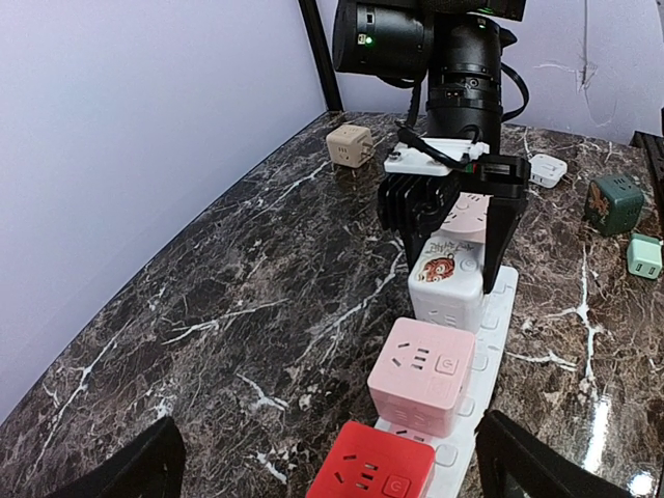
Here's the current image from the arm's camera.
Measured from the camera, the beige cube located at (350, 146) is 560 millimeters away.
Along the camera's viewing axis, the surface at (505, 457) is 73 millimeters out.
Of the surface at (595, 256) and the strip located at (488, 342), the more distant from the viewpoint is the surface at (595, 256).
Along the camera's viewing axis, the surface at (620, 299) is 284 millimeters out.
Judging by eye, the surface at (146, 305) is 462 millimeters from the camera.
Ranking the surface at (375, 305) and the surface at (548, 348) by depth, the farther comes out as the surface at (375, 305).
The distance from the camera to the surface at (342, 341) is 349 millimeters.
